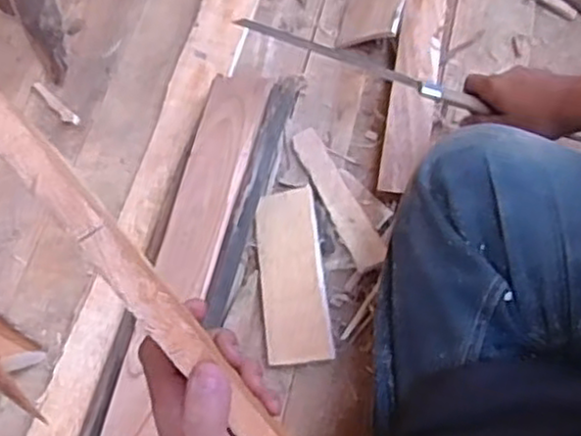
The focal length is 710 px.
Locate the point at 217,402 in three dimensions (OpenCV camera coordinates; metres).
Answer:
(-0.031, 0.079, 0.301)

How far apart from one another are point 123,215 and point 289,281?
0.605 ft

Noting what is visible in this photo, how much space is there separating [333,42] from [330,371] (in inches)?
15.49

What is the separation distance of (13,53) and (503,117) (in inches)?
22.75

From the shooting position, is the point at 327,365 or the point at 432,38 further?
the point at 432,38

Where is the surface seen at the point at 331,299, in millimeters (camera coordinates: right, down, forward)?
(41, 80, 689)

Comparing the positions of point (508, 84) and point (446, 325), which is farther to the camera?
point (508, 84)

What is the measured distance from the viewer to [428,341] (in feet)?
1.69

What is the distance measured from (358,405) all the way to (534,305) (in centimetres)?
21.6

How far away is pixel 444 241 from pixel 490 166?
2.50 inches

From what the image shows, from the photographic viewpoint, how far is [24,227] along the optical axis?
0.76 meters

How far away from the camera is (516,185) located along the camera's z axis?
50.6cm

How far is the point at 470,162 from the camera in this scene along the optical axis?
519mm

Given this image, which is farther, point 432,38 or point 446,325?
point 432,38

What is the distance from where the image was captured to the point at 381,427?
1.771ft

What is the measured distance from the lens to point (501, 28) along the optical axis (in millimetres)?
837

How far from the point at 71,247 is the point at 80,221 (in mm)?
480

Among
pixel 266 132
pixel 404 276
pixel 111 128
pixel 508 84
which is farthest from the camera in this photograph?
pixel 111 128

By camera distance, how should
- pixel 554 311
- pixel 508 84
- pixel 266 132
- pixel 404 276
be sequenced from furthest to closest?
pixel 266 132 → pixel 508 84 → pixel 404 276 → pixel 554 311

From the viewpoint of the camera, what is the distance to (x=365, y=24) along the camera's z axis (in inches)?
32.10

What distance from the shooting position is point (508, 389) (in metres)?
0.45

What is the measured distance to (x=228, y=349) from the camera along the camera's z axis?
396 millimetres

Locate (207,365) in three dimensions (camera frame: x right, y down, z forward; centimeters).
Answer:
(-3.6, 6.4, 30.4)
